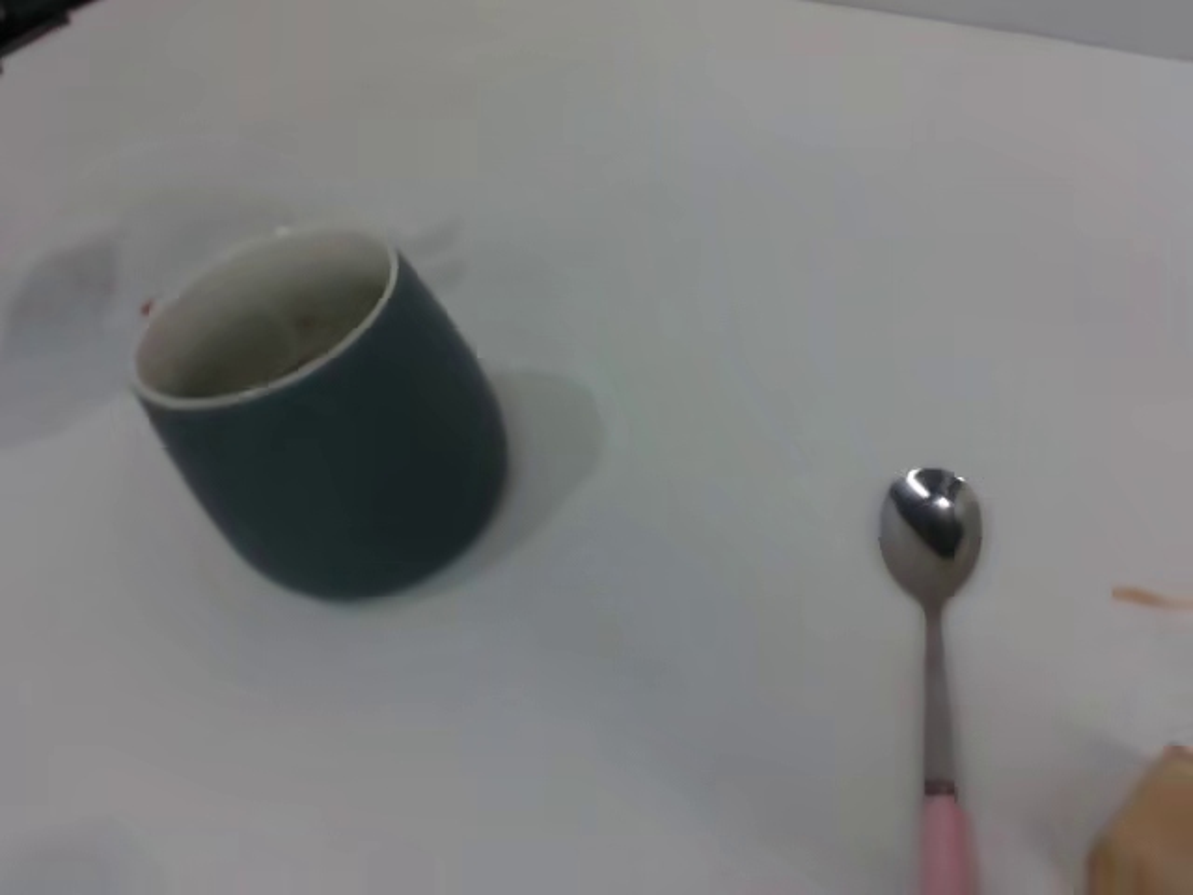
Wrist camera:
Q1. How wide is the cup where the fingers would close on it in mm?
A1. 88 mm

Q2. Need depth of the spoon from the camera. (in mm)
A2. 287 mm

